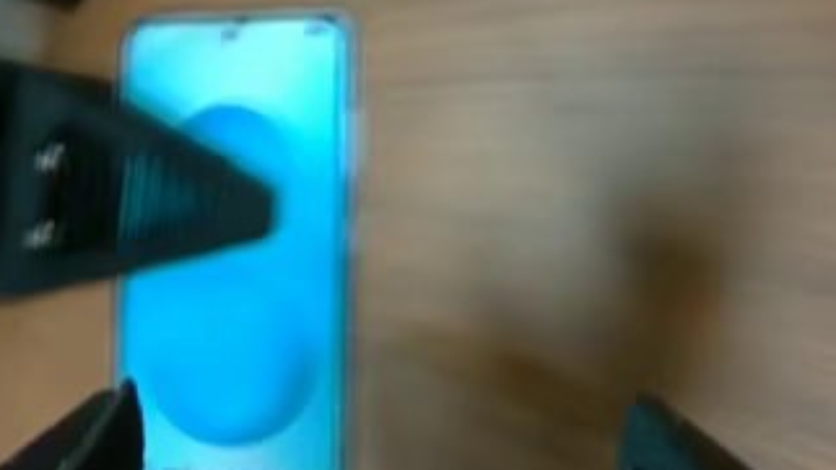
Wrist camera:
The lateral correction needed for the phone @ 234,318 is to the left.
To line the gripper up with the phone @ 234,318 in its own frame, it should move 4 centimeters left and 7 centimeters down.
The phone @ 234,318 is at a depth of 23 centimeters.
